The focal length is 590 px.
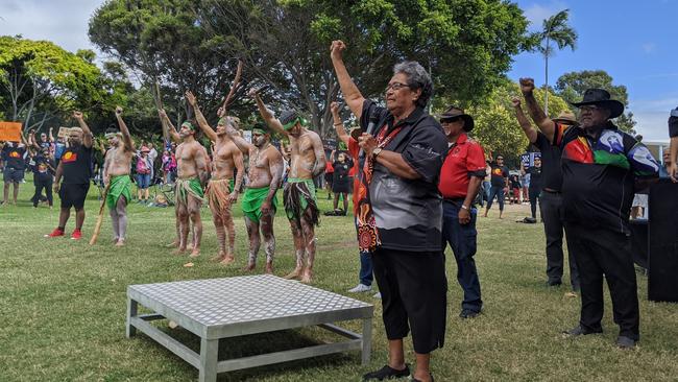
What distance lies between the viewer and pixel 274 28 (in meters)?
25.2

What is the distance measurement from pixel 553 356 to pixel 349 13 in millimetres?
19768

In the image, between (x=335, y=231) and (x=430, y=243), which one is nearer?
(x=430, y=243)

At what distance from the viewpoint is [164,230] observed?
12.5 m

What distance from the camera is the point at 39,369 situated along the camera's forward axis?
13.0 feet

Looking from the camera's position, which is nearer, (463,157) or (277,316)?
(277,316)

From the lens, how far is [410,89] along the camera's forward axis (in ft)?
11.7

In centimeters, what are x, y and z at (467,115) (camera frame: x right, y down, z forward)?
(120, -70, 546)

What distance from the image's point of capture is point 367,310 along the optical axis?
163 inches

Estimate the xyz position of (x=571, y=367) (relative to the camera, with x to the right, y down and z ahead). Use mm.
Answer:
(1655, 1260, 4184)

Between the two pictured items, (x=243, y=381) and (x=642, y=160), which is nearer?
(x=243, y=381)

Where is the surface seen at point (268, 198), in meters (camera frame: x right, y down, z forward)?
(-0.90, 0.10, 7.46)

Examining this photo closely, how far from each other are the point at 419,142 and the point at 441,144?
0.44ft

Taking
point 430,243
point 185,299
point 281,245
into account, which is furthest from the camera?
point 281,245

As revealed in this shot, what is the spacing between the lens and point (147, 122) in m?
42.5

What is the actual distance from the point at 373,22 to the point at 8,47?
81.1 feet

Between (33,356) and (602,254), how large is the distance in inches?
176

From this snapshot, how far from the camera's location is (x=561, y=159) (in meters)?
5.11

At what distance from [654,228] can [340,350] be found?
403cm

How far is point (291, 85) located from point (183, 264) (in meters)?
22.7

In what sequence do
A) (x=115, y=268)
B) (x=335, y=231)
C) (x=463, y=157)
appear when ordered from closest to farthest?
(x=463, y=157), (x=115, y=268), (x=335, y=231)

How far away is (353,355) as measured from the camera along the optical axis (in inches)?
175

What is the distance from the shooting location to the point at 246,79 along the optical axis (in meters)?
30.9
